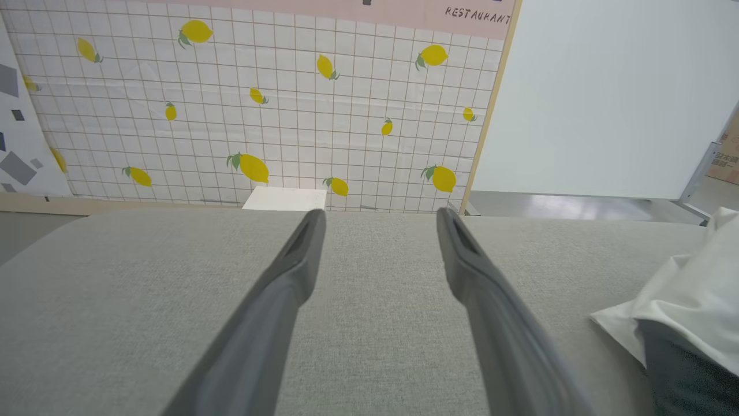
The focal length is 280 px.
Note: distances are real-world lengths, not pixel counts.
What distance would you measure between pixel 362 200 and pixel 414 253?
1.898 feet

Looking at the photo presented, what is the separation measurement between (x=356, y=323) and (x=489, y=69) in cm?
73.0

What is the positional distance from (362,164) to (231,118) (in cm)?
36.8

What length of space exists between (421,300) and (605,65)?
42.97 inches

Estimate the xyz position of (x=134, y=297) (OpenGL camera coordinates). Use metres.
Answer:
(-0.196, -0.084, -0.234)

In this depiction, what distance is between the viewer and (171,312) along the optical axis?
0.732 feet

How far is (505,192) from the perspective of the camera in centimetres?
109.8

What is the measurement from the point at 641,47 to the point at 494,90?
1.950ft

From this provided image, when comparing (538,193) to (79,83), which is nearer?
(79,83)

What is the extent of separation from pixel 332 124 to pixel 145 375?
66.8 cm

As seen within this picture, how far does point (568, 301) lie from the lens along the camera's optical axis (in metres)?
0.26

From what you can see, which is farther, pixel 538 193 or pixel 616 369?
pixel 538 193

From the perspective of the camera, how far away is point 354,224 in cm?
35.4

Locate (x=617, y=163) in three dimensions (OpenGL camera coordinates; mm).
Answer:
(963, 132, -1061)

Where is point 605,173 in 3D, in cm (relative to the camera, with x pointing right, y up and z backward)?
(93.1, 9.6, -108.0)

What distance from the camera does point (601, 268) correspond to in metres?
0.32

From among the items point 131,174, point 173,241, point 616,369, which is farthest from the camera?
point 131,174

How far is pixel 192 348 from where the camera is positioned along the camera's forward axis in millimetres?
198

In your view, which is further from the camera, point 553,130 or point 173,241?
point 553,130

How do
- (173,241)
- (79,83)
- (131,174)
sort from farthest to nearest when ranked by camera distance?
(131,174) → (79,83) → (173,241)

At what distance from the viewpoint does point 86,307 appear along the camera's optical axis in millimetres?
223

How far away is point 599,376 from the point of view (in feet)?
0.65

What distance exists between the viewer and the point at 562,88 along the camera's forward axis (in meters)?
0.91
